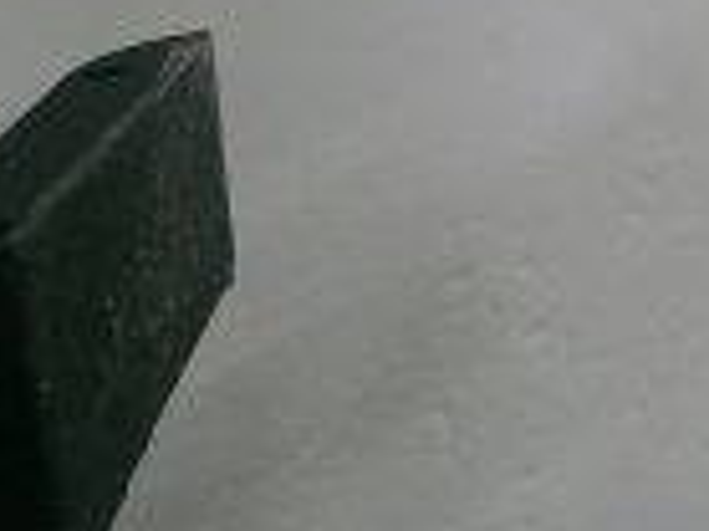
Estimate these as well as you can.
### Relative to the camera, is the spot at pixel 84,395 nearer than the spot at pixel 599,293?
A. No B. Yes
B.

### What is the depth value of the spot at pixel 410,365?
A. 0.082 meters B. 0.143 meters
B.

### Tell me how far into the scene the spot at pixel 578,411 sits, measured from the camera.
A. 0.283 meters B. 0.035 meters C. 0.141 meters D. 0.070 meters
C.

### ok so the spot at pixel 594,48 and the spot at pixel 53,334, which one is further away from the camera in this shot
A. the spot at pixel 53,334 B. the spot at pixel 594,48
B.

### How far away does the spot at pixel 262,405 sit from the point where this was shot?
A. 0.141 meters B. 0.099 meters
A.

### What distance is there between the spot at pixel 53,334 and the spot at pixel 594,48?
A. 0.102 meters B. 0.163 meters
A.

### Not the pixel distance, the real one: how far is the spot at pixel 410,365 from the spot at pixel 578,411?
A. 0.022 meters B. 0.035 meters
A.

